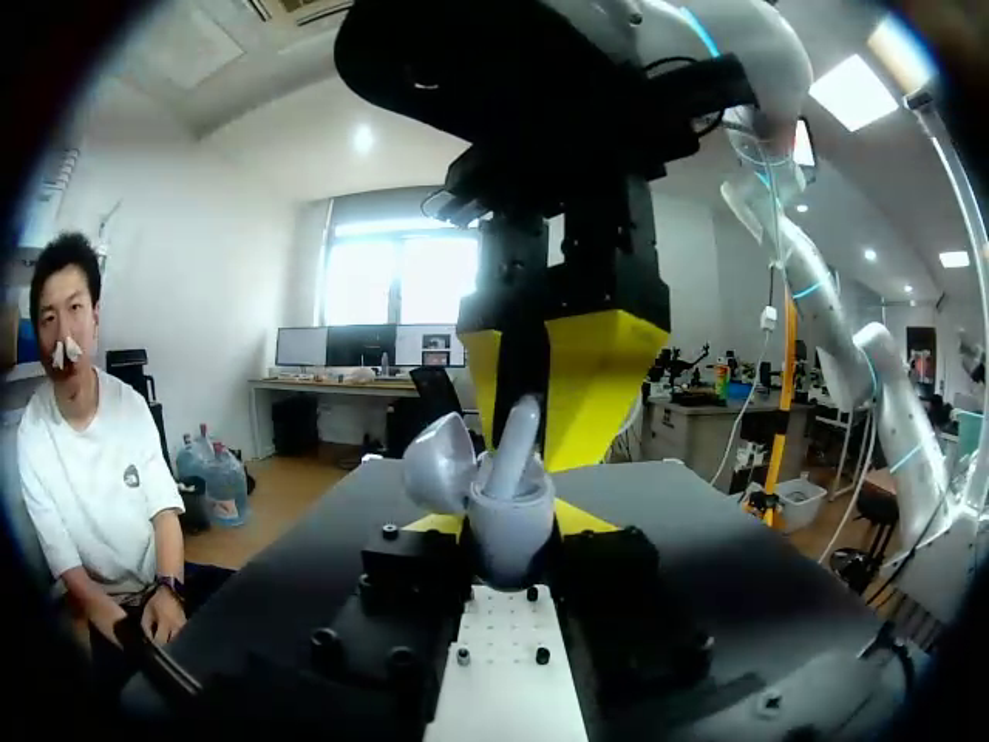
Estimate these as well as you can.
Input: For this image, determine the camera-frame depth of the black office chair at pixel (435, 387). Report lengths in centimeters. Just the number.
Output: 190.3
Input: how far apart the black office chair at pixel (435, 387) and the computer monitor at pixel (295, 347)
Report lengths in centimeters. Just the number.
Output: 157.8
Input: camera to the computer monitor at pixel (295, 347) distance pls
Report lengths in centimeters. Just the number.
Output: 243.2
